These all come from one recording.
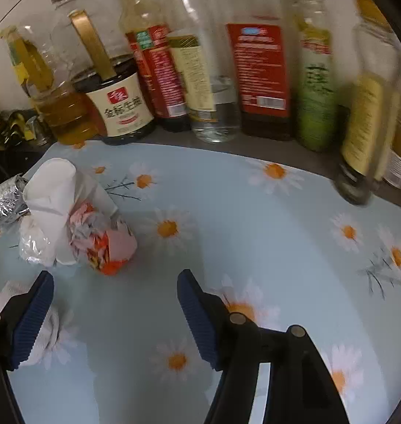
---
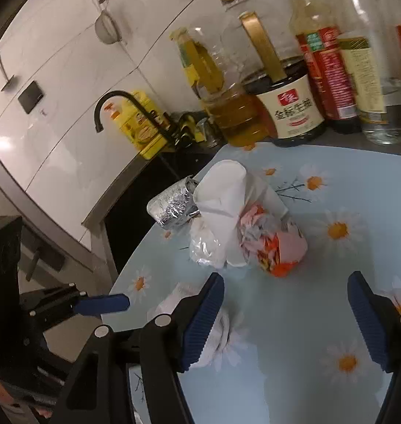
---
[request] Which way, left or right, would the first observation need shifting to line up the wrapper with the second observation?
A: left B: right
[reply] B
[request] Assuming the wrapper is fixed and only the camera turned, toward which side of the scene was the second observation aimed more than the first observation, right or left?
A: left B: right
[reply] A
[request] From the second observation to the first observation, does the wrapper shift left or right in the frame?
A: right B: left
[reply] B
